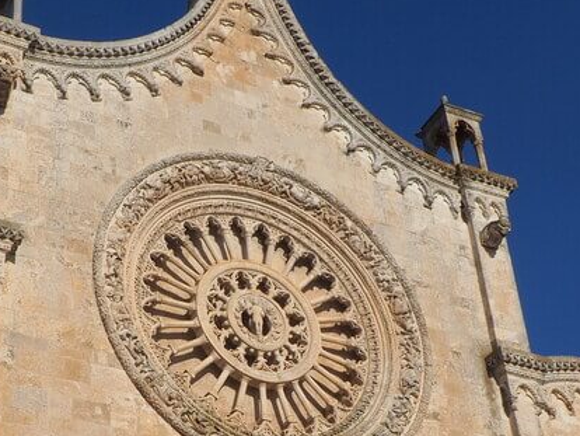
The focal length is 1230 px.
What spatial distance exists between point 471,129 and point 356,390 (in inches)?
269

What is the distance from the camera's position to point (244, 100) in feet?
65.9

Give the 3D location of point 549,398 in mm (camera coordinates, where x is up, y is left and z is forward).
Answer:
(-2898, -4139, 19871)

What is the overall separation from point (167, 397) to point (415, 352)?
4.62 m

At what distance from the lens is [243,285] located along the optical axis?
1830cm

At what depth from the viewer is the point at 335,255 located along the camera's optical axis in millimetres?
19472

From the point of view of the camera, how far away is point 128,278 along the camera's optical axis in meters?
16.8

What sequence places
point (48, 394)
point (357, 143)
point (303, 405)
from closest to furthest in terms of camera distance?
point (48, 394), point (303, 405), point (357, 143)

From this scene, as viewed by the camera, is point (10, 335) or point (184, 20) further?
point (184, 20)

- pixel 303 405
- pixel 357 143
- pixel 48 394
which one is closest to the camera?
pixel 48 394

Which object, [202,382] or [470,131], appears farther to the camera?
[470,131]

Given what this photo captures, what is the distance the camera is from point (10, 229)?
619 inches

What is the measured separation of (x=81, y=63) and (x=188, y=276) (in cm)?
361

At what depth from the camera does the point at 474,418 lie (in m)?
18.9

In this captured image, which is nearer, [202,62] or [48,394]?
[48,394]

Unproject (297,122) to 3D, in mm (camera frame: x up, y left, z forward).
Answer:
(1559, -112, 20541)

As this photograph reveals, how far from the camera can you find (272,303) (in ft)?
60.4

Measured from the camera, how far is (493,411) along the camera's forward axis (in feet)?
63.0

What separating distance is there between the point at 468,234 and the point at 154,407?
7.73m

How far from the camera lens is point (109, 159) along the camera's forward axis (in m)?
17.7

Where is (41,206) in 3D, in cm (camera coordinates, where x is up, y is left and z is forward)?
(16, 338, 1655)

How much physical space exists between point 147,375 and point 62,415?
1.47 m

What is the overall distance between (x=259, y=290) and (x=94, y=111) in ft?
11.9
